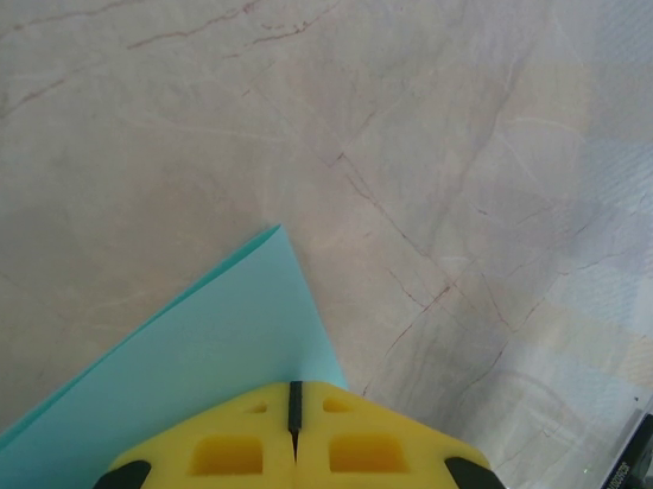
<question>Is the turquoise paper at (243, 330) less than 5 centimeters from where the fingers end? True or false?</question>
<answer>True</answer>
